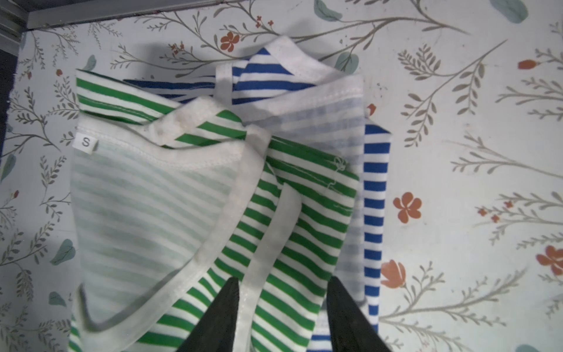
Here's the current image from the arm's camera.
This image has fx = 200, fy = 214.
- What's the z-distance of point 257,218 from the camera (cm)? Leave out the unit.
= 11.2
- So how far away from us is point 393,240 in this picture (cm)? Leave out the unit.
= 12.4
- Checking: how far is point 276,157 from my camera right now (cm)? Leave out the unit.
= 11.2
